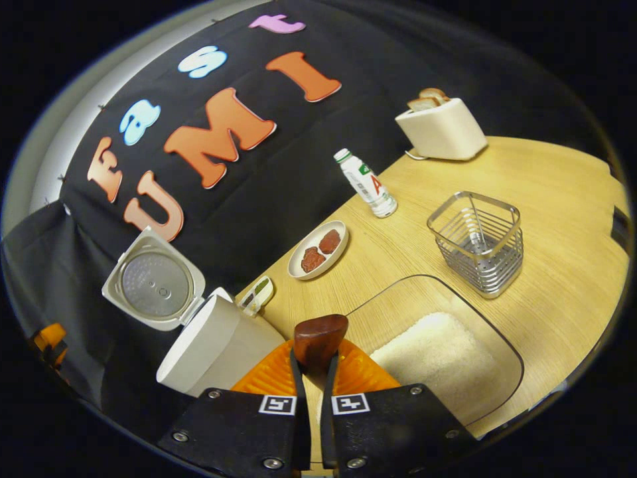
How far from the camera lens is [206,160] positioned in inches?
24.44

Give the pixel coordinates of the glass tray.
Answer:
(502, 346)

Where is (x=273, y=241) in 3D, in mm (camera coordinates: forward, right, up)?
(807, -172, -13)

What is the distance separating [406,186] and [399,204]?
85 millimetres

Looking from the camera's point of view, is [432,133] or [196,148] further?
[196,148]

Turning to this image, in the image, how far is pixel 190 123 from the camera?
54.0cm

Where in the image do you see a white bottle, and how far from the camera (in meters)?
(366, 191), 0.436 meters

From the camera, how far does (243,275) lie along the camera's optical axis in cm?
86.9

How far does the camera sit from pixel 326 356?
101 mm

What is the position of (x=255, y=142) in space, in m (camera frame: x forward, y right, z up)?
(0.620, -0.206, 0.366)

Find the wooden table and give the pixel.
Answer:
(556,199)

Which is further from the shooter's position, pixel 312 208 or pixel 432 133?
pixel 312 208

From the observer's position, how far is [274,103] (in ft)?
1.836

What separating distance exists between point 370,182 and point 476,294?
12.54 inches

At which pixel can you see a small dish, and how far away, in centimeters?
(258, 295), 65.0 centimeters

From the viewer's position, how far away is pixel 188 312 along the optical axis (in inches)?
17.04

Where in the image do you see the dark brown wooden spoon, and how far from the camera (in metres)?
[320,335], 0.098 metres

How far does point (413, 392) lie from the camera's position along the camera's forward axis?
0.196 feet

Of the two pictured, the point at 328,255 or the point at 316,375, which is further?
the point at 328,255

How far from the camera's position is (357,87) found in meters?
0.555

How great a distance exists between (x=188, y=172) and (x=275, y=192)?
338 mm

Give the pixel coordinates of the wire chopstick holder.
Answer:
(478, 242)

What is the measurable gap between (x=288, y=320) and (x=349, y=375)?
0.378 metres
